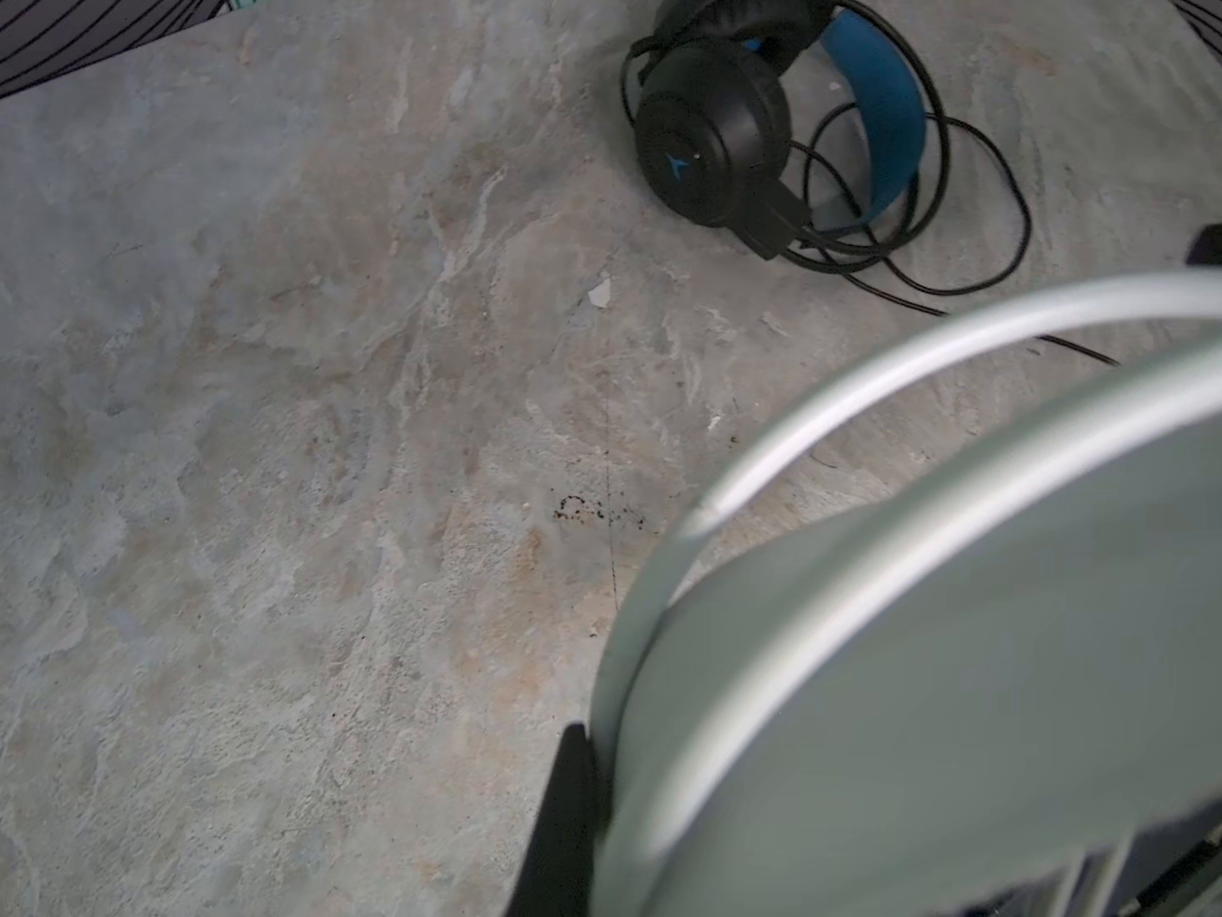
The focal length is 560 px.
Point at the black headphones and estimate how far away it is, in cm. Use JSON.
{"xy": [743, 12], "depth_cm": 33.5}
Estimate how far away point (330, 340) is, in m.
0.37
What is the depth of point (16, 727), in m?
0.31
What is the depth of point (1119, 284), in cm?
7.0
